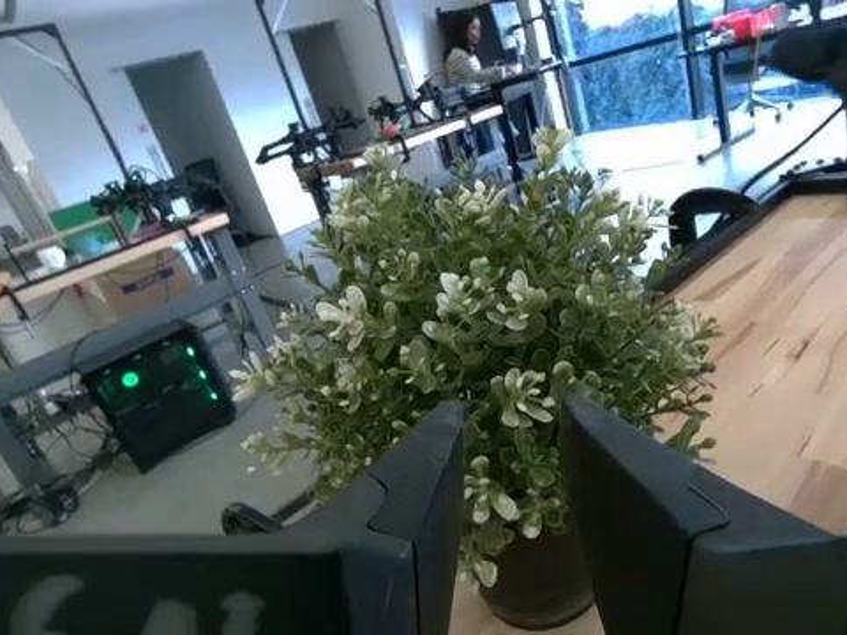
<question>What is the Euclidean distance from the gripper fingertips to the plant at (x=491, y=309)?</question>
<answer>0.076 meters</answer>
